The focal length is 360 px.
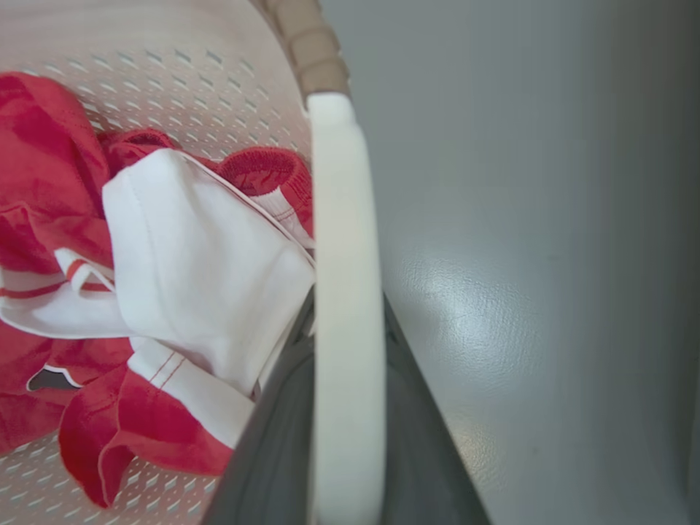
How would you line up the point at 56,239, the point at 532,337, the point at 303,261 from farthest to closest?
the point at 532,337
the point at 303,261
the point at 56,239

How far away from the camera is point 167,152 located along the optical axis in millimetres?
142

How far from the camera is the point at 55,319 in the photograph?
0.126 metres

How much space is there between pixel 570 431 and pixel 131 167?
254mm

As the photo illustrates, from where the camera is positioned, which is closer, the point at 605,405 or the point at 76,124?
the point at 76,124

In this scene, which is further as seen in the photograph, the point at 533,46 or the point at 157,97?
the point at 533,46

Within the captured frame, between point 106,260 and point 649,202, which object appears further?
point 649,202

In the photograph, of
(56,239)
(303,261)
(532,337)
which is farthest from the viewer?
(532,337)

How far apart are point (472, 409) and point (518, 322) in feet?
0.181

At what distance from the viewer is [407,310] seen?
0.692 ft

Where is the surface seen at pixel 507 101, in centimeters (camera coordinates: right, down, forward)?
(9.0, -9.2, 20.8)

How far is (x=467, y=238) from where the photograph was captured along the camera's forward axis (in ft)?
0.683

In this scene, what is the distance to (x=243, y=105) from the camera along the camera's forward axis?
145 millimetres

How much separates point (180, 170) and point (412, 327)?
0.146 meters

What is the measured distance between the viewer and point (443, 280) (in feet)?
0.685

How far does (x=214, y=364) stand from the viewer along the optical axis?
149 mm

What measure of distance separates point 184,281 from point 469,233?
15.2cm

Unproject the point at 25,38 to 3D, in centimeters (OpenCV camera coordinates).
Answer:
(-11.3, -7.8, 11.2)

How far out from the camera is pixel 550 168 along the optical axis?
0.204m

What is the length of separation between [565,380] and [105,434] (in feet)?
0.784

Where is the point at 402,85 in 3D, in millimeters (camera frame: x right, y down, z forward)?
(31, -105, 214)

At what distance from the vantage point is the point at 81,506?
0.156 metres
